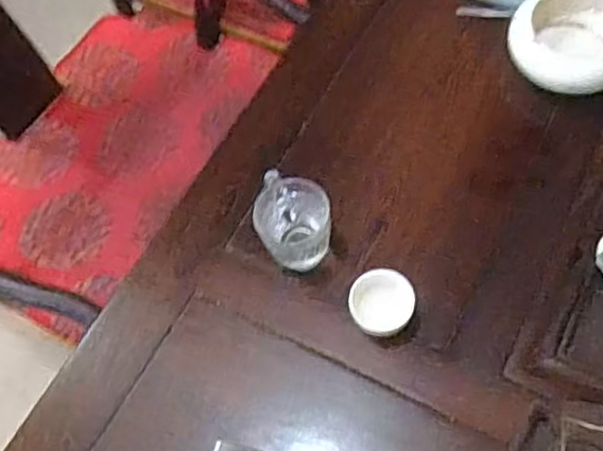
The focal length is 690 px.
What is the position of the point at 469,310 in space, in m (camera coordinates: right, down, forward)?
(0.174, 0.088, 0.703)

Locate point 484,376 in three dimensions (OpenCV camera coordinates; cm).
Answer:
(18.1, 14.9, 67.5)

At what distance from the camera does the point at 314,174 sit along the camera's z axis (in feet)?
2.575

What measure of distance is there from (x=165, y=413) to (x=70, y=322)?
404mm

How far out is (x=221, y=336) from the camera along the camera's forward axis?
720 mm

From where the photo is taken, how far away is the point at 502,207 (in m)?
0.747

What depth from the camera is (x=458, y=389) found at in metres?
0.674

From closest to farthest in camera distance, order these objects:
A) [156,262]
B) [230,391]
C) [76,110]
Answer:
1. [230,391]
2. [156,262]
3. [76,110]

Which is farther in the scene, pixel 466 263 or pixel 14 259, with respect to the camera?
pixel 14 259

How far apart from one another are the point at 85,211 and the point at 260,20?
0.445 m

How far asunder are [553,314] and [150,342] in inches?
16.46

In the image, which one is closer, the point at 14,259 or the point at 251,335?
the point at 251,335

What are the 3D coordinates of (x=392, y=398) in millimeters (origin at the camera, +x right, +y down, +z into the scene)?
(90, 171, 681)

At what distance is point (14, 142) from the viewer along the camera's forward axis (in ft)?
3.854

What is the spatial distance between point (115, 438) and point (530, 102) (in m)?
0.585

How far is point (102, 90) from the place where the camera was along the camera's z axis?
3.907ft

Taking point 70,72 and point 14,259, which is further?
point 70,72

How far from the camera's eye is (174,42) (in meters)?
1.219

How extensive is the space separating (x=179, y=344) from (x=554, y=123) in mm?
489

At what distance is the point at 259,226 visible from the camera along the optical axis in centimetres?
69.9

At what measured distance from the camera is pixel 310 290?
0.737 m

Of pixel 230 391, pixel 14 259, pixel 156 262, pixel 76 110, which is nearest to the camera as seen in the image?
pixel 230 391

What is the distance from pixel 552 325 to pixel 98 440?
46.6 centimetres
